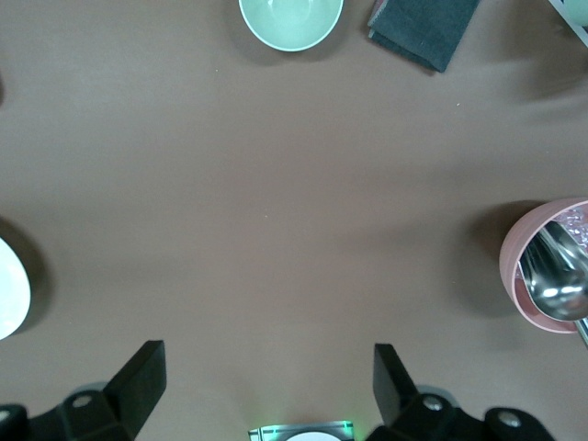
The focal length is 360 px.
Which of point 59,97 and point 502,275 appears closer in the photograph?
point 59,97

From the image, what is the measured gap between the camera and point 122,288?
0.570 meters

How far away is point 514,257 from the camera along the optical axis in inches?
18.88

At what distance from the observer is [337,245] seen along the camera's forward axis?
0.559 meters

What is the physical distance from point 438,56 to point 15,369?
0.837 meters

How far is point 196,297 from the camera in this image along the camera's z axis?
0.579 m

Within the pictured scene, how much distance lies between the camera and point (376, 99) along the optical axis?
1.619ft

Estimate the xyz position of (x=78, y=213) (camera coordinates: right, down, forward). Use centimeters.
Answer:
(-32.7, -1.3, 53.0)

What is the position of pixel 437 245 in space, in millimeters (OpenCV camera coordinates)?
(225, 38, 563)

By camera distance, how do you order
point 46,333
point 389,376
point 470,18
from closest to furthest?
1. point 389,376
2. point 470,18
3. point 46,333

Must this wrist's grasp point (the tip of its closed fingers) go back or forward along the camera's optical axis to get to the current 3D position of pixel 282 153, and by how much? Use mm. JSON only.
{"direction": "forward", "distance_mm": 349}

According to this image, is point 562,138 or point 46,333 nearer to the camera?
point 562,138

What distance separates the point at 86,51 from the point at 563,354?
2.966 feet

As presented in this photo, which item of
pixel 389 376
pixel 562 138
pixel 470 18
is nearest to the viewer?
pixel 389 376

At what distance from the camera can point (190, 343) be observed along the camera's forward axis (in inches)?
23.85

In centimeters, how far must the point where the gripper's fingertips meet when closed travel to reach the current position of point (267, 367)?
50.3

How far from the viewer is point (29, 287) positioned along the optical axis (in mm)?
529

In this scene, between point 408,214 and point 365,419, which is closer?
point 408,214

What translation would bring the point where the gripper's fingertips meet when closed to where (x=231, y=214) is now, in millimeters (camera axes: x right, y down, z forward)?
(-88, -71, 374)

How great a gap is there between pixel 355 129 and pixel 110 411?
0.462 m

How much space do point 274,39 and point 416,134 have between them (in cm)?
23.5

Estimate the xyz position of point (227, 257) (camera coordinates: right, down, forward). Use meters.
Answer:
(-0.108, 0.056, 0.559)

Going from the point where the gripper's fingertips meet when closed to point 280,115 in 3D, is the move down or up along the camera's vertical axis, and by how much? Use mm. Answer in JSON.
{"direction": "up", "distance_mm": 209}

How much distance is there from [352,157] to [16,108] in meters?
0.469

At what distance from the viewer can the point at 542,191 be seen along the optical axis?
0.541m

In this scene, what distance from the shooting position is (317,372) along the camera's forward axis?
0.632 metres

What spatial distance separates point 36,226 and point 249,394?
44.9cm
